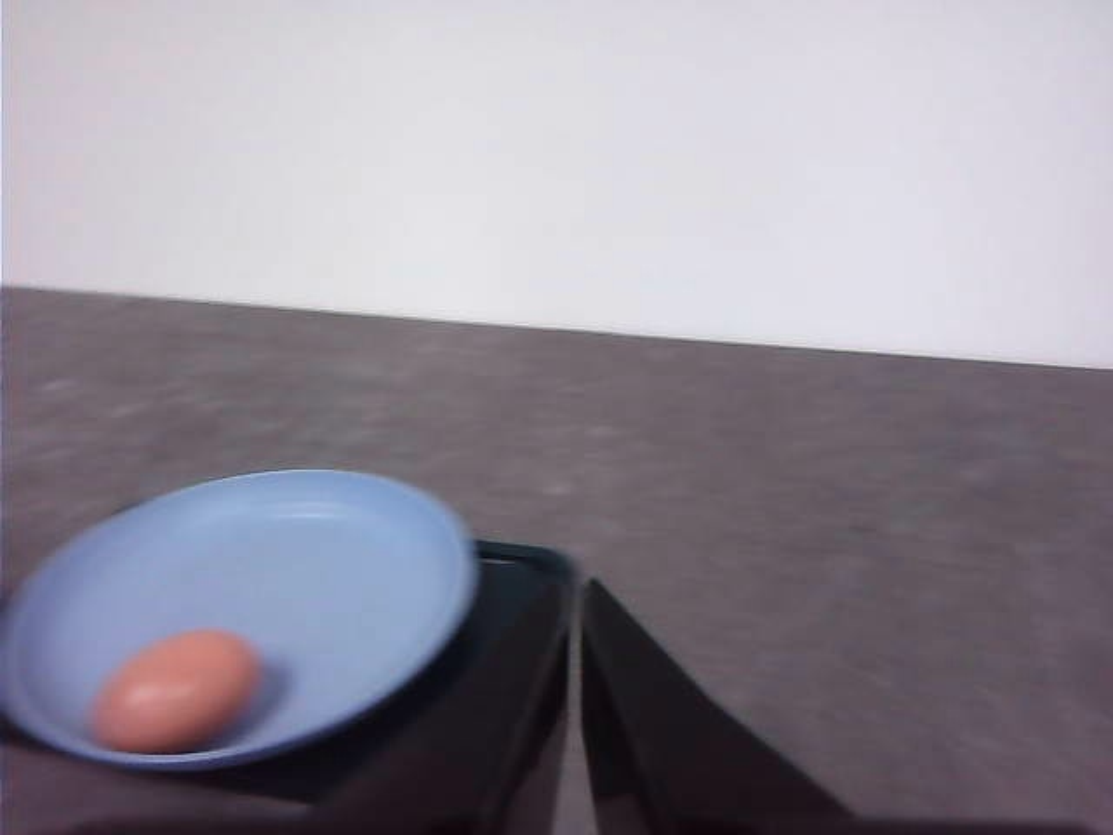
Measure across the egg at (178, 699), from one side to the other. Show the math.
Real span: about 4.3 cm
Edge pixels: (142, 651), (209, 740)
Span in the image = sqrt((209 - 142)^2 + (740 - 651)^2) = 111 px
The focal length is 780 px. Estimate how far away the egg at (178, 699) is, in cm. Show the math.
Distance from the camera = focal length * real span / span in the image = 780 * 4.3 / 111 = 30.2 cm
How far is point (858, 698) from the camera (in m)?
0.358
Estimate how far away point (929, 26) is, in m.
0.599
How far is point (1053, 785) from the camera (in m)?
0.319
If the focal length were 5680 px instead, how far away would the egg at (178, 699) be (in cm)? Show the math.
Distance from the camera = focal length * real span / span in the image = 5680 * 4.3 / 111 = 220.0 cm
